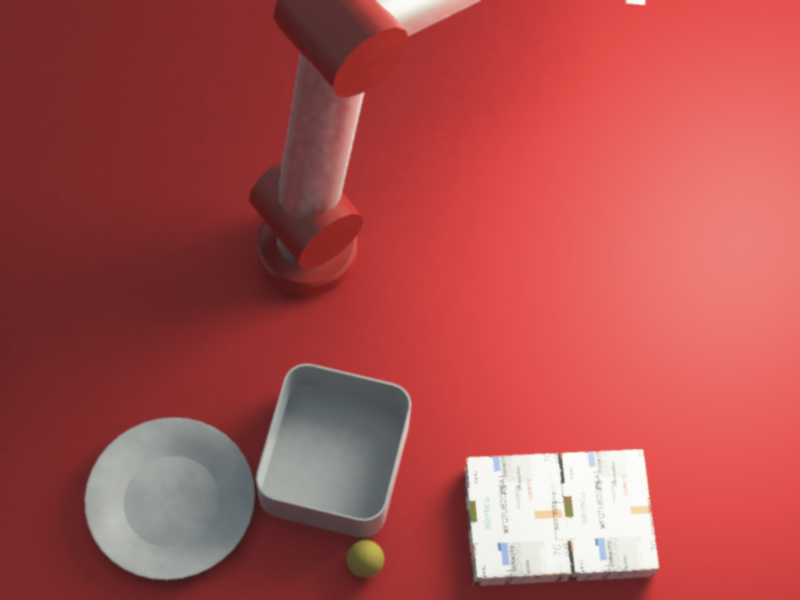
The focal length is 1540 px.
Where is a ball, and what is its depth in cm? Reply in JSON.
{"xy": [365, 559], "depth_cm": 177.1}
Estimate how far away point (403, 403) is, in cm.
186.6
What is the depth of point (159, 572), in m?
1.779
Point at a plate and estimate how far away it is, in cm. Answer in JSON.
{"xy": [169, 498], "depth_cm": 183.2}
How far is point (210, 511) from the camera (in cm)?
182.8
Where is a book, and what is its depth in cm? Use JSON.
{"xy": [559, 517], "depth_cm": 180.8}
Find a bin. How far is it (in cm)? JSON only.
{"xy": [333, 450], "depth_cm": 186.7}
